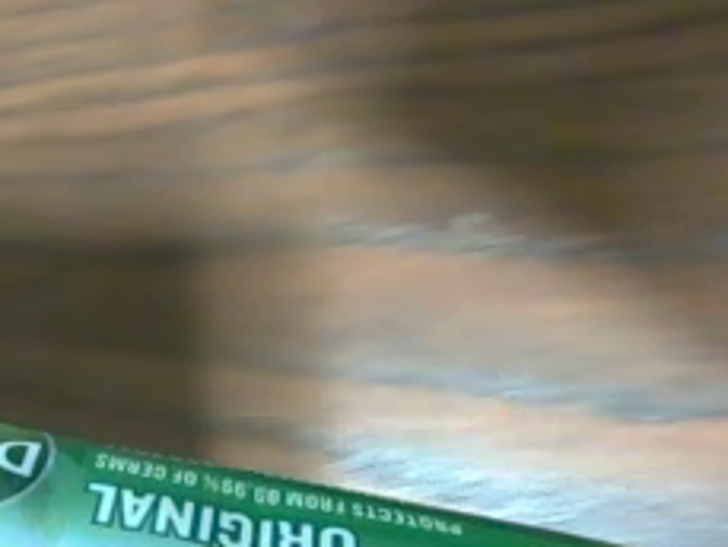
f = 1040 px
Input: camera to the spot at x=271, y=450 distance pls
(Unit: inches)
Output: That's 8.0 in.
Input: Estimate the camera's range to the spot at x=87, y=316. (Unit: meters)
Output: 0.213 m.
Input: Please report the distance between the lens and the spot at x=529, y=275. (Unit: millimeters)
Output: I'd estimate 188 mm.
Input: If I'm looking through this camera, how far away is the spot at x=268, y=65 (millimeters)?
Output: Estimated at 198 mm.
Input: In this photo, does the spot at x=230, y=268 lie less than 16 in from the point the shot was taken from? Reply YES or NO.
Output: YES
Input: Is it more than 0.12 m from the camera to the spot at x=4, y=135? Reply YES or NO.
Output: YES
